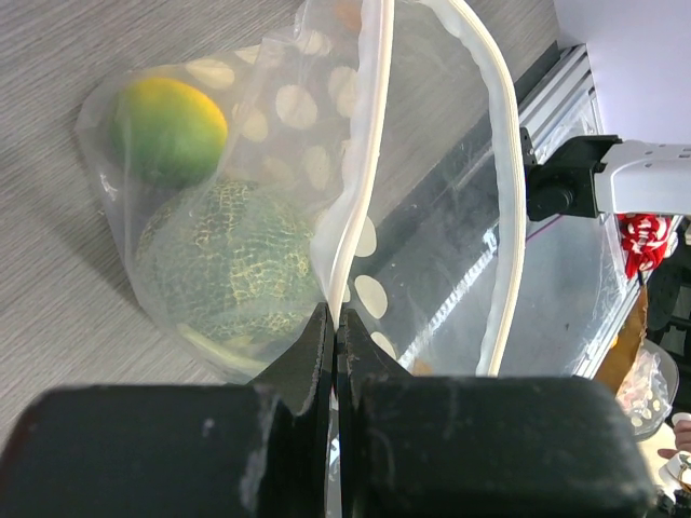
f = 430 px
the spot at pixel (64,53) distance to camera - 26.9 cm
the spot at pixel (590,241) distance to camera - 76.1 cm
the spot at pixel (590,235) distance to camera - 75.8 cm
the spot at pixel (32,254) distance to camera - 27.5 cm
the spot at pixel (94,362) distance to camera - 30.6 cm
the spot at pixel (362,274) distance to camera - 44.9 cm
